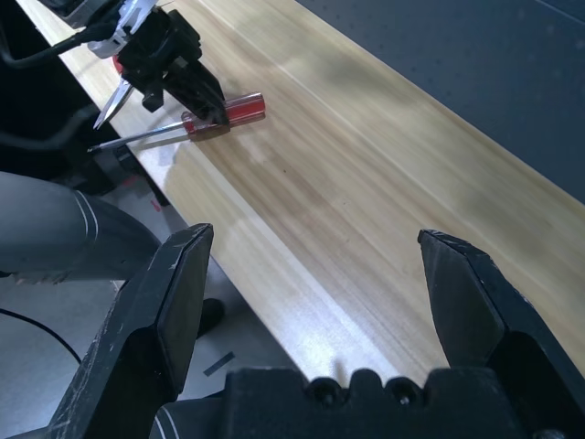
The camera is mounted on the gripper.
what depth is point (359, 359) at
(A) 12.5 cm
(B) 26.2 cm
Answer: (B)
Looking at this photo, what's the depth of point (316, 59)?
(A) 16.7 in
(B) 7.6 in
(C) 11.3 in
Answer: (A)
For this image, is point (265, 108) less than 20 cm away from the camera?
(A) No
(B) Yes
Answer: (A)
